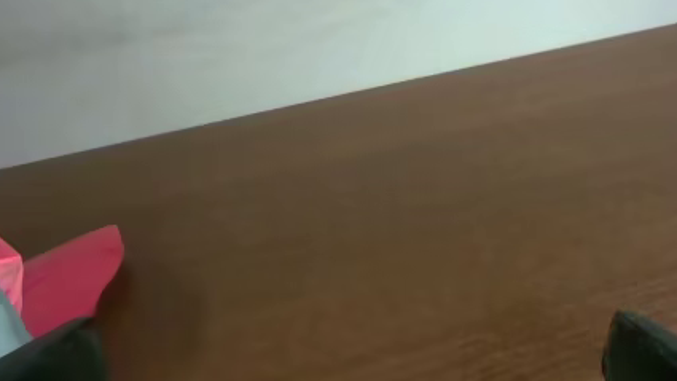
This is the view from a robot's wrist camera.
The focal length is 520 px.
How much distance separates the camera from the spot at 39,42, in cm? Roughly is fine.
55 cm.
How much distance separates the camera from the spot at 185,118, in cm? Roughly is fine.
62 cm.
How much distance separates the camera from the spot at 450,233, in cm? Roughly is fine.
38 cm.
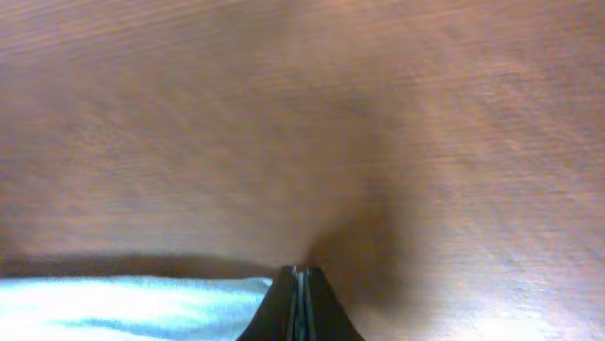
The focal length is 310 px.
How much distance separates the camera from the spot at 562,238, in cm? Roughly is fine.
9 cm.
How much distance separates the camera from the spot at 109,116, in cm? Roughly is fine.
12 cm.
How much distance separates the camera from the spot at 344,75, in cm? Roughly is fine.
10 cm.
